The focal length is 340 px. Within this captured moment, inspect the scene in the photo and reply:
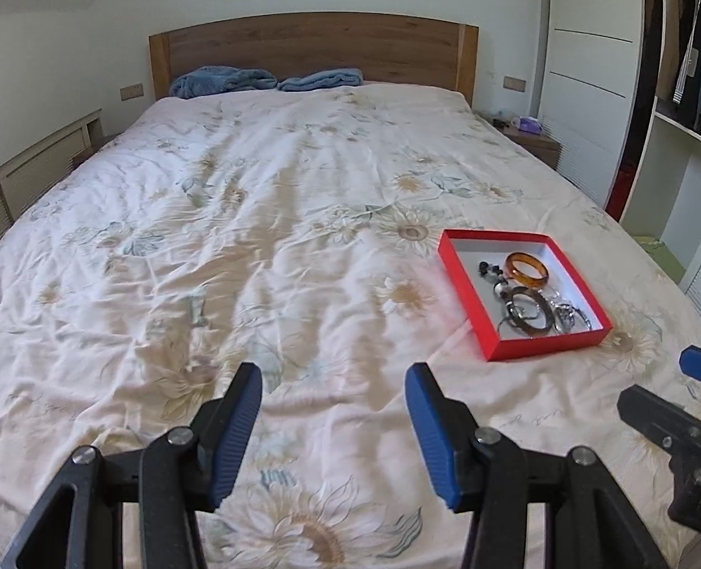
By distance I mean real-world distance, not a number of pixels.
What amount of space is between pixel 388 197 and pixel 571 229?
1.227 ft

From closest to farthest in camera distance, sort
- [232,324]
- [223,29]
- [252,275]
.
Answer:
[232,324] < [252,275] < [223,29]

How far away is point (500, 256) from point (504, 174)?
42.0 centimetres

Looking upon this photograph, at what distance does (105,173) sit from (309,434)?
39.42 inches

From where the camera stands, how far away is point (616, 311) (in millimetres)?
410

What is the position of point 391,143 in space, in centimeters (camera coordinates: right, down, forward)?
(12.3, -40.9, 93.5)

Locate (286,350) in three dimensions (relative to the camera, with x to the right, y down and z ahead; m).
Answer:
(-0.069, 0.072, 0.365)

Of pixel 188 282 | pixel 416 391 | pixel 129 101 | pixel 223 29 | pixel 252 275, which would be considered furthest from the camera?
pixel 129 101

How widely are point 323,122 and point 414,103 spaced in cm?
51.9

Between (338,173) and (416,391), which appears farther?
(338,173)

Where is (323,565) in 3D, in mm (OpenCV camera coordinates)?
(-16, 203, 186)

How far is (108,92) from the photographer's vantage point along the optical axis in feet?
4.899

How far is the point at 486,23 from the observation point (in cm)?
147.3

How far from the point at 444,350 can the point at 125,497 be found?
350 mm

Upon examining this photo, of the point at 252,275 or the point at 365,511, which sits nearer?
the point at 365,511

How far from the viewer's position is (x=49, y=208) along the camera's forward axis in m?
0.653

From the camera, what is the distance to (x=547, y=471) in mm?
67

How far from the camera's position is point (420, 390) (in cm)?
10.3

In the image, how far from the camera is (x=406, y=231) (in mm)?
549

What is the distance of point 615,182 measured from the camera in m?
1.272

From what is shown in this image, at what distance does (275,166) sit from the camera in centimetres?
73.0

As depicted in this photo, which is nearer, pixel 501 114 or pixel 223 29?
pixel 223 29

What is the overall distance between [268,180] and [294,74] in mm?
1328
